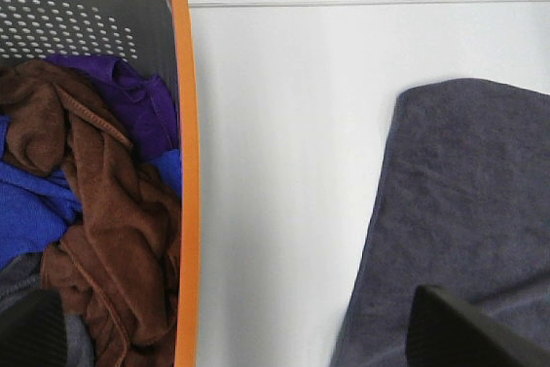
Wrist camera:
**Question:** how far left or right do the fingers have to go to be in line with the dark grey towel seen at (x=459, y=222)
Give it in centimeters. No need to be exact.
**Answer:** right by 22 centimeters

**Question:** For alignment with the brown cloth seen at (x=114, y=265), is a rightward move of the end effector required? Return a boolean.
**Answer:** false

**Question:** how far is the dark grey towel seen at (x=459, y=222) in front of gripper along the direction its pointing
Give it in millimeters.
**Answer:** 323 millimeters

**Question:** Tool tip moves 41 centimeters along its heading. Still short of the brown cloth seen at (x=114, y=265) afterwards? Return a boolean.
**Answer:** false

